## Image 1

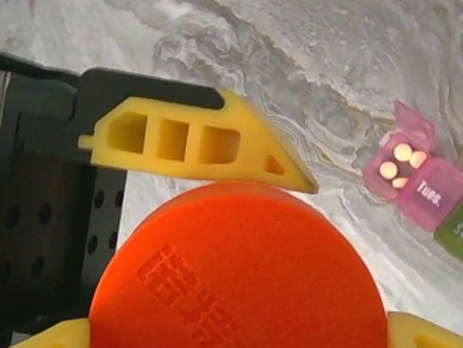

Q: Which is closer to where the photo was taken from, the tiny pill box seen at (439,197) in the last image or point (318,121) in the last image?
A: tiny pill box seen at (439,197) in the last image
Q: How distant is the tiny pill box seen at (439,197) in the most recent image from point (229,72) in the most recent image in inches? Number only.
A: 7.5
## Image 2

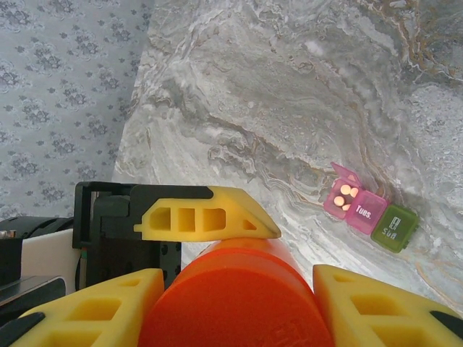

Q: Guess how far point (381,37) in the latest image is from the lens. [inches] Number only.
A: 12.2
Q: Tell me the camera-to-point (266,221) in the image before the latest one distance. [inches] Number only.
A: 3.4
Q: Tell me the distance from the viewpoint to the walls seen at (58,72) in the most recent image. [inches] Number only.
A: 23.5
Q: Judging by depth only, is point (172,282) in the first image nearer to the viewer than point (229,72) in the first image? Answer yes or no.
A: Yes.
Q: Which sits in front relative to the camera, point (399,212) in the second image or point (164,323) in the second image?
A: point (164,323) in the second image
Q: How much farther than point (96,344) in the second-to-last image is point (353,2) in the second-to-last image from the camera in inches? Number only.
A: 11.9
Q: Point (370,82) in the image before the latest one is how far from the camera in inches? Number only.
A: 14.9
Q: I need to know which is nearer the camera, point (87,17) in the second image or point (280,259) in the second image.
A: point (280,259) in the second image
